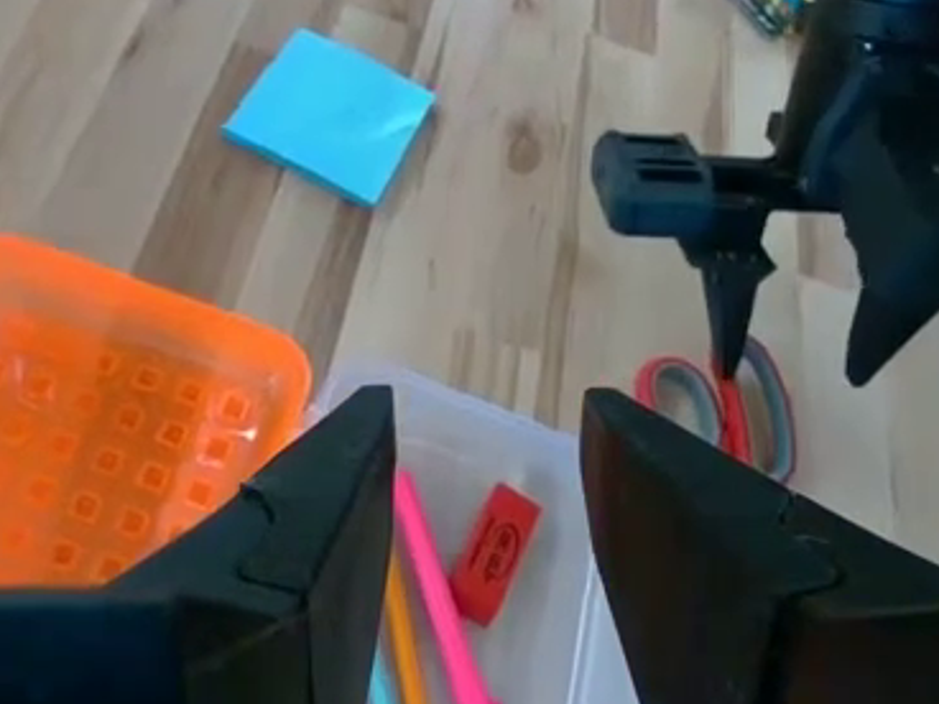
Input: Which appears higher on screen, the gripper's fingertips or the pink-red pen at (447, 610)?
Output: the gripper's fingertips
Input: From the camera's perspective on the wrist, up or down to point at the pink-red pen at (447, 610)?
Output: down
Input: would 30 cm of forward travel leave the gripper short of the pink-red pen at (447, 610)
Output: nope
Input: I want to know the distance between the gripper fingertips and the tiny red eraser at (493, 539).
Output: 21.8 cm
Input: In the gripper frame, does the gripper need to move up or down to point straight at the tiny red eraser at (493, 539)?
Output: down
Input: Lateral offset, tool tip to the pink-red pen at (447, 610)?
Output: left by 0.3 cm
